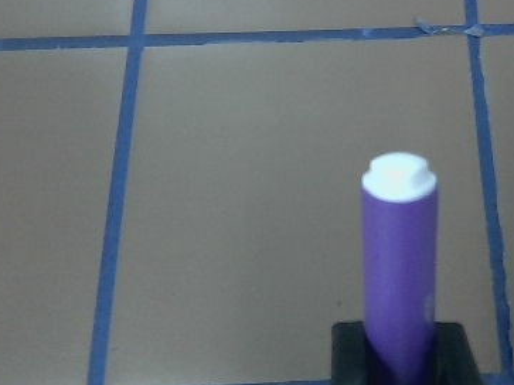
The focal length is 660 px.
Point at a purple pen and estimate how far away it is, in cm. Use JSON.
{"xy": [397, 183], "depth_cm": 13.5}
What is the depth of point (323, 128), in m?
0.462
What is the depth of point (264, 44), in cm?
49.1
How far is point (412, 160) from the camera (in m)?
0.138
